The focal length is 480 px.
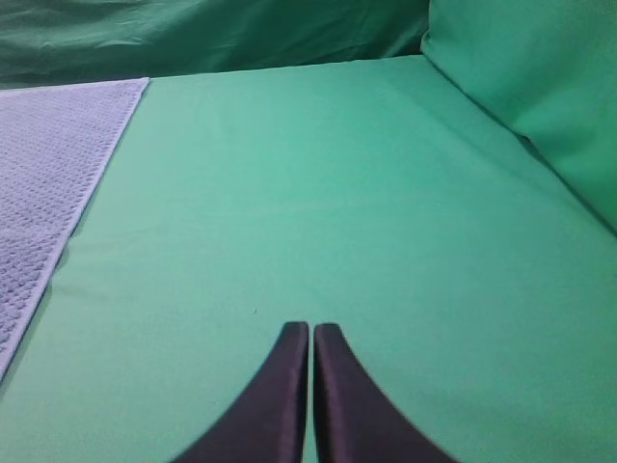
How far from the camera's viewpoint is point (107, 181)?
0.449 metres

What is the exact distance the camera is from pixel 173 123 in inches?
21.37

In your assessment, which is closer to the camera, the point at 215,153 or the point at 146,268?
the point at 146,268

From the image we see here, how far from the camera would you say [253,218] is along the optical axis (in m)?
0.388

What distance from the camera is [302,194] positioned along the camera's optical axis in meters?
0.411

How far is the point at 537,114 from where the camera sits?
1.398 ft

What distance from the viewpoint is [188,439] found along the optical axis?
0.241m

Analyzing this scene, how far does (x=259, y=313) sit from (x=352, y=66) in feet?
1.480

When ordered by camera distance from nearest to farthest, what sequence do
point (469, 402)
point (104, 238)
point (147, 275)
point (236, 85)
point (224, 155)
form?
point (469, 402) → point (147, 275) → point (104, 238) → point (224, 155) → point (236, 85)

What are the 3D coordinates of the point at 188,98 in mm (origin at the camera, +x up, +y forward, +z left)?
(152, 600, 149)

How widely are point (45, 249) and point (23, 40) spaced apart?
1.495ft

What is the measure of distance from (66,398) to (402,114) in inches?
16.19

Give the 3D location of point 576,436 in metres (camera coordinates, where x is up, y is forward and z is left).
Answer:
(-0.103, 0.229, -0.129)

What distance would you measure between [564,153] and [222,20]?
47.4 cm

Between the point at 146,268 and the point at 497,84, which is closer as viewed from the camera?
the point at 146,268

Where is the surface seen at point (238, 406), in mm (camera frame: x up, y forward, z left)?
(-31, 81, 12)

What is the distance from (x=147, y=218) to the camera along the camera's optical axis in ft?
1.304

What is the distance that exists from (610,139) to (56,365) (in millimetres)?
396

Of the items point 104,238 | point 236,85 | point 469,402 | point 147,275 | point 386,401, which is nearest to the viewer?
point 386,401

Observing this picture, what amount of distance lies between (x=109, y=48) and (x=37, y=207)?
35.0 centimetres

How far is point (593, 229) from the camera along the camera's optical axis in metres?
0.350

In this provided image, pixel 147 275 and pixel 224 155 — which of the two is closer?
pixel 147 275

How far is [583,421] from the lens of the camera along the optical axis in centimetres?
23.5
